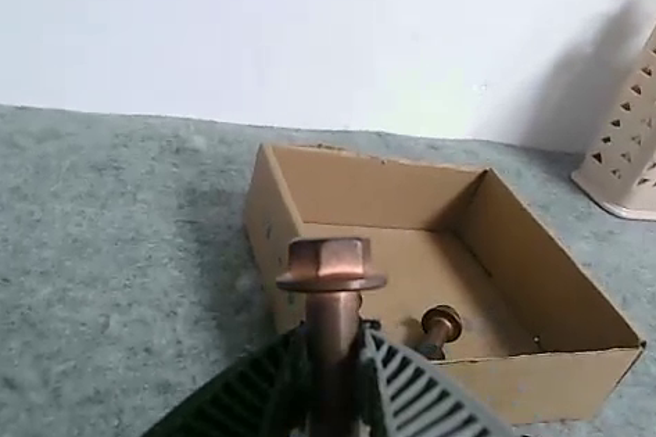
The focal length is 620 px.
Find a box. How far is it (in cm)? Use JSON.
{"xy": [472, 217], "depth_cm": 40.7}
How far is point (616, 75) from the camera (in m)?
0.573
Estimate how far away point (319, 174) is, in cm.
35.4
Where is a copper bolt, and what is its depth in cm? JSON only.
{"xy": [441, 322], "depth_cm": 31.5}
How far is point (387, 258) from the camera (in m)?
0.372
